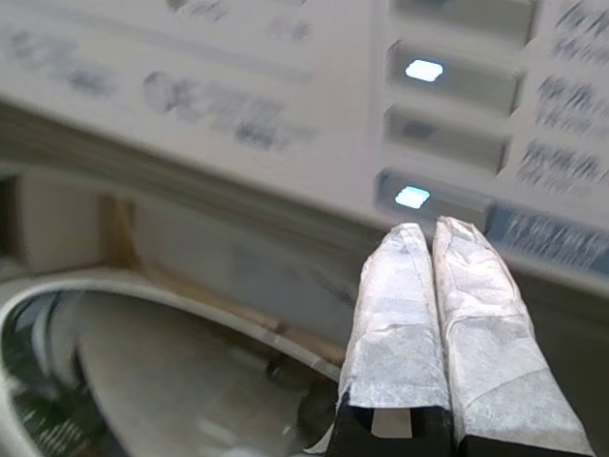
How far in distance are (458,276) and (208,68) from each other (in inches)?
3.88

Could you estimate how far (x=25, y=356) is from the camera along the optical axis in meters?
0.472

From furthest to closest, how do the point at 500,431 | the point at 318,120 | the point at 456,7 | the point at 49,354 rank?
the point at 49,354, the point at 318,120, the point at 456,7, the point at 500,431

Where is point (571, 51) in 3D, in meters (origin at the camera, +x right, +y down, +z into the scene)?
(0.057, -0.038, 0.129)

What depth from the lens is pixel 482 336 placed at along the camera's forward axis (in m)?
0.094

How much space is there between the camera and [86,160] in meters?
0.230

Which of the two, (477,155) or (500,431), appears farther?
(477,155)

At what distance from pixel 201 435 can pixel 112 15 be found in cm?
31.1

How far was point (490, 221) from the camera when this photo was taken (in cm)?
16.2

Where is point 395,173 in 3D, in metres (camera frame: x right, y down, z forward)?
(0.025, -0.015, 0.168)

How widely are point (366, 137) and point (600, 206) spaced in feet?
0.202

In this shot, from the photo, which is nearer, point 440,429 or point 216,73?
point 440,429

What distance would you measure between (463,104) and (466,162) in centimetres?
1.6

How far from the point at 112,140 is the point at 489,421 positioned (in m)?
0.168

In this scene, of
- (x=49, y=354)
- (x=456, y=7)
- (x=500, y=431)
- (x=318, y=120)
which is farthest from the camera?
(x=49, y=354)

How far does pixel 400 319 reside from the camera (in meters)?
0.101

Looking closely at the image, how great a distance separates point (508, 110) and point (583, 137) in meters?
0.018

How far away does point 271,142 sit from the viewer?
0.181m

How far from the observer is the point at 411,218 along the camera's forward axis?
174 millimetres

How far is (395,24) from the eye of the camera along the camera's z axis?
0.144 m

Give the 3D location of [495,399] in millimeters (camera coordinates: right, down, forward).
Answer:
(26, 23, 82)

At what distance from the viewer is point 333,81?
6.28 inches

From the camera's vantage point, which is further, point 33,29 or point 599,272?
point 33,29
